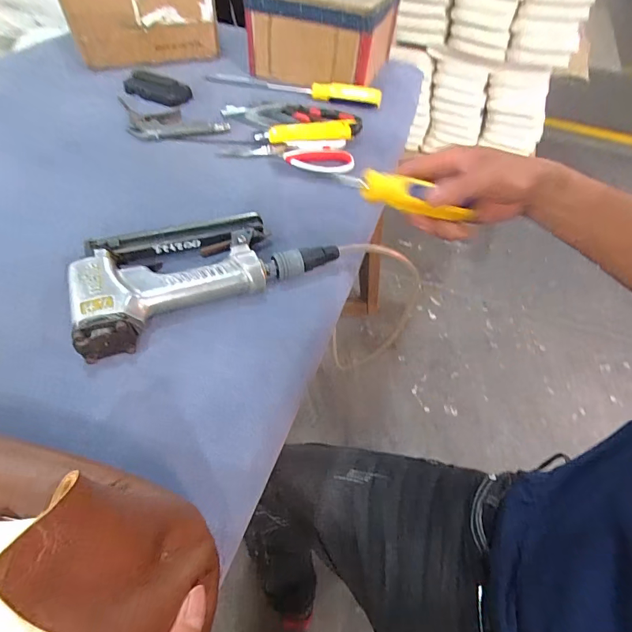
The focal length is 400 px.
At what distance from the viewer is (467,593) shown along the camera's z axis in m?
0.404

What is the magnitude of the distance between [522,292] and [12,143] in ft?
4.899

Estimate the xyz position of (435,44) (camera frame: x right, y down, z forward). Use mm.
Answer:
(426, -966, 1440)

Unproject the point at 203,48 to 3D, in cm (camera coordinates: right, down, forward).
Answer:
(-20.7, -49.2, 74.4)

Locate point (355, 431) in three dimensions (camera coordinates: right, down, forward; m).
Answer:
(0.105, 0.308, 1.075)

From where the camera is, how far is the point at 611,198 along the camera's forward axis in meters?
0.365

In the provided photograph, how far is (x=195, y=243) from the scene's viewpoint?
16.75 inches

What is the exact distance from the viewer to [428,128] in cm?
168.0

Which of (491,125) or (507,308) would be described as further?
(491,125)

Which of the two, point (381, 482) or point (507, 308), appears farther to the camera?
point (507, 308)

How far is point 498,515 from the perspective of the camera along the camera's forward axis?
0.438 metres

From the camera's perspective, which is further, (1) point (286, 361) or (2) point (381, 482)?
(2) point (381, 482)

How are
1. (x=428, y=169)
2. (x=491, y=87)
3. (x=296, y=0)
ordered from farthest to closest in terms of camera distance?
(x=491, y=87) > (x=296, y=0) > (x=428, y=169)

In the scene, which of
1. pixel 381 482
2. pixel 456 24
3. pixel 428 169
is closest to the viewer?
pixel 428 169

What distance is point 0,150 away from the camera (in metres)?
0.558

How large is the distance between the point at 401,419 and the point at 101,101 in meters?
0.986

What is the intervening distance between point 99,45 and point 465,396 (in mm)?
1191

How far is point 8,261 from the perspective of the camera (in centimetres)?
40.9

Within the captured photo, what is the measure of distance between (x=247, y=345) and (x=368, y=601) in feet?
1.103

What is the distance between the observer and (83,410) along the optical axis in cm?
31.3

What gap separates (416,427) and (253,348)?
871mm

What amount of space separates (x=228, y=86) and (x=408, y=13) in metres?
0.988

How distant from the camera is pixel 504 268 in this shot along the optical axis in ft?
4.882
